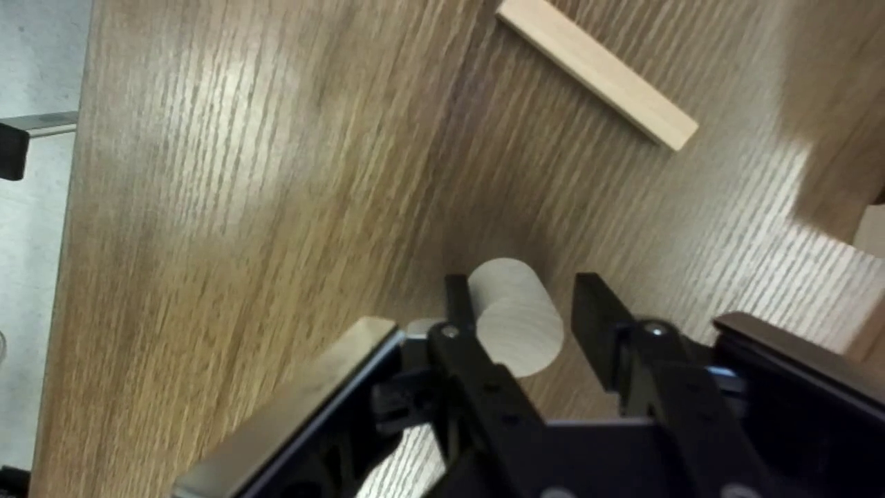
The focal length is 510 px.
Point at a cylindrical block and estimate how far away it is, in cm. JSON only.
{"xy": [520, 337], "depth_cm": 16.0}
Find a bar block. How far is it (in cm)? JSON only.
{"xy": [602, 72], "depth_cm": 14.9}
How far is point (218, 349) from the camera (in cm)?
19.4
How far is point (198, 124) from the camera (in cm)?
16.5
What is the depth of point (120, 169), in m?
0.169
